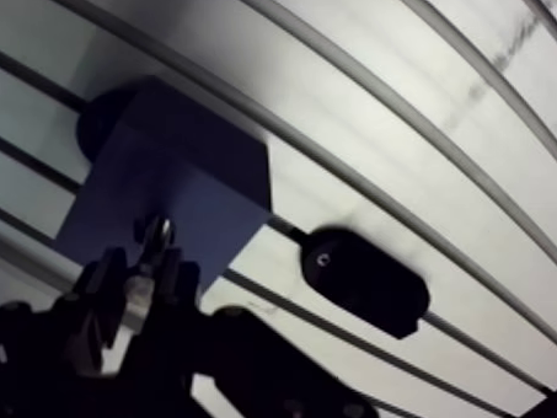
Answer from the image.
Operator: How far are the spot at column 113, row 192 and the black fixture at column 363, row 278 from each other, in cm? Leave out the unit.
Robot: 16.8
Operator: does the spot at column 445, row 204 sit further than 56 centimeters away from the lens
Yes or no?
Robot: no
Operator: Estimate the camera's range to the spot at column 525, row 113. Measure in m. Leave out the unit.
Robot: 0.257
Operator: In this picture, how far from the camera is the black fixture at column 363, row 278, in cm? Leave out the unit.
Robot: 29.2
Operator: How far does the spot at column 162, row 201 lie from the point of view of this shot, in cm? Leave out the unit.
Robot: 19.2
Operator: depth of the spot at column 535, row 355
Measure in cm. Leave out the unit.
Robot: 37.0
